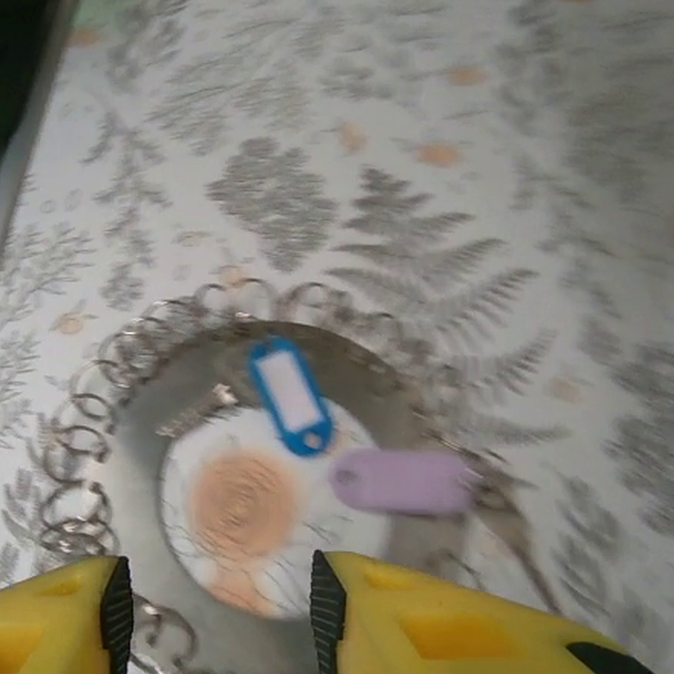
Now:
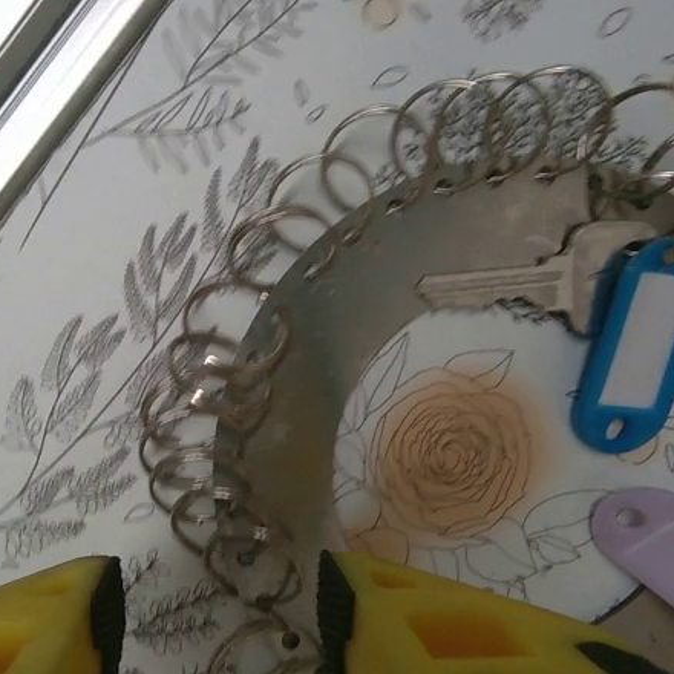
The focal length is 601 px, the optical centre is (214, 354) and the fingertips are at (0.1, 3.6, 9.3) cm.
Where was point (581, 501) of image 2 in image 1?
[323, 487]
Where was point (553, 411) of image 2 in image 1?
[274, 450]
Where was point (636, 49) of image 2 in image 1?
[197, 277]
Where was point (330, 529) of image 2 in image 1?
[195, 592]
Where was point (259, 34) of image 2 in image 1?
[18, 368]
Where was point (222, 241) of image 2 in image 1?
[47, 469]
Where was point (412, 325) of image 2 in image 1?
[170, 453]
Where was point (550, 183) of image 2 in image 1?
[195, 349]
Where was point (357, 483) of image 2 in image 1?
[194, 555]
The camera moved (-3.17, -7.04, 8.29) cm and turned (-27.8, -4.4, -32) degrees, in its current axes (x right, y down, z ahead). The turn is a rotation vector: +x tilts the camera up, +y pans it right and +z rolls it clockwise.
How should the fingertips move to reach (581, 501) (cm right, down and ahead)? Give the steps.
Match in image 1: (323, 487)
Lens distortion: small
Corrected for the turn = (323, 487) rotated by (27.8, 4.4, 32) degrees = (361, 256)
Shift in y = 256 - 501 = -245 px
Pixels from centre = 256 - 354 = -98 px
Depth = (focal length × move down - pixels from centre × move ahead) / shift = (601 × (-7.04) - (-98) × 8.29) / (-245) = (-4231.04 - (-812.42)) / (-245) = -3418.62 / (-245) = 14.0 cm
Right of the camera ≈ 8.7 cm
Down from the camera ≈ 3.5 cm
Offset = (right, down, depth) - fingertips = (8.7, 3.5, 14.0) - (0.1, 3.6, 9.3) = (8.6, -0.1, 4.7) cm
Between the fingers? no
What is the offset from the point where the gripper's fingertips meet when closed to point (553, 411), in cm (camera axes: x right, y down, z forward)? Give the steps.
Match in image 1: (274, 450)
Lens distortion: small
Corrected for the turn = (274, 450) rotated by (27.8, 4.4, 32) degrees = (342, 198)
Shift in y = 198 - 411 = -213 px
Pixels from centre = 198 - 354 = -156 px
Depth = (focal length × move down - pixels from centre × move ahead) / shift = (601 × (-7.04) - (-156) × 8.29) / (-213) = (-4231.04 - (-1293.24)) / (-213) = -2937.8 / (-213) = 13.8 cm
Right of the camera = (x - centre x) × depth / focal length = (553 - 214) × 13.8 / 601 = 7.8 cm
Down from the camera = (y - centre y) × depth / focal length = (411 - 354) × 13.8 / 601 = 1.3 cm
Offset = (right, down, depth) - fingertips = (7.8, 1.3, 13.8) - (0.1, 3.6, 9.3) = (7.7, -2.3, 4.5) cm
Between the fingers? no
